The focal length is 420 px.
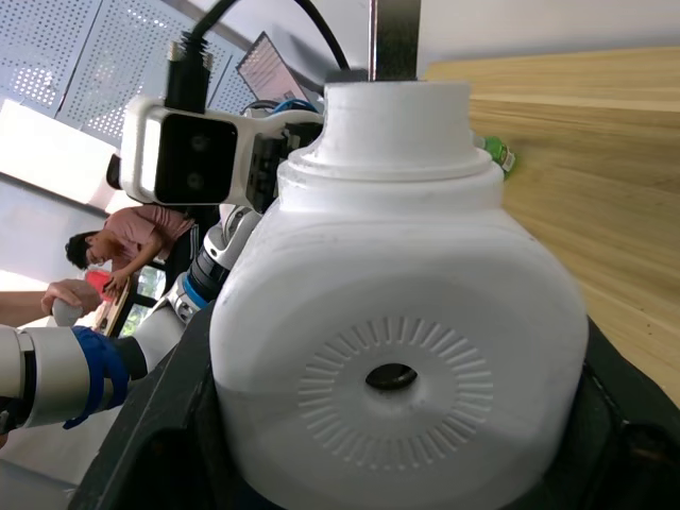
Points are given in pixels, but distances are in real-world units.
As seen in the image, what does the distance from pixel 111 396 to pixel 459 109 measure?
1.135ft

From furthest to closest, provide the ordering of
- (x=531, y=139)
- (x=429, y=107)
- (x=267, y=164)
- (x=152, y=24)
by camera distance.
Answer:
(x=152, y=24) → (x=531, y=139) → (x=267, y=164) → (x=429, y=107)

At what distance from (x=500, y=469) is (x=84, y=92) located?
52.77 inches

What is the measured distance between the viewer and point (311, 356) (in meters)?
0.062

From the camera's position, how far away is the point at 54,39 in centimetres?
102.5

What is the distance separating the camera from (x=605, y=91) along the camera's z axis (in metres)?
0.365

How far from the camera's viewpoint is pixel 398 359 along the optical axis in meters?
0.064

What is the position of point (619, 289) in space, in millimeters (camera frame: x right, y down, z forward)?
(203, 25, 300)

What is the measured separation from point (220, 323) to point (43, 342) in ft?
1.016

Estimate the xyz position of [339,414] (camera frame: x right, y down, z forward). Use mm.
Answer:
(0, 26, 67)

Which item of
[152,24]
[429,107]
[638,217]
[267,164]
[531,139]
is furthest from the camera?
[152,24]

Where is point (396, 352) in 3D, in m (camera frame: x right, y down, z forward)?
(0.008, 0.015, 0.063)

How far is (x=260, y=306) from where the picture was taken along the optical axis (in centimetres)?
5.9

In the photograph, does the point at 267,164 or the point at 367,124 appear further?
the point at 267,164

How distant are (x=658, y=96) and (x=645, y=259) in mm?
139

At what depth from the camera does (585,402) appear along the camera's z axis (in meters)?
0.064

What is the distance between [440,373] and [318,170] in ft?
0.120

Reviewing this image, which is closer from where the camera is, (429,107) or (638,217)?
(429,107)

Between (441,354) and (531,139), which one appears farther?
(531,139)

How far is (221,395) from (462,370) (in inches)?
1.49

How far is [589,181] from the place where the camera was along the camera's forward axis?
34.8 centimetres

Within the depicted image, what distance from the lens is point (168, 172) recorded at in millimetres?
186

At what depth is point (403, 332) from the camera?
0.062 meters
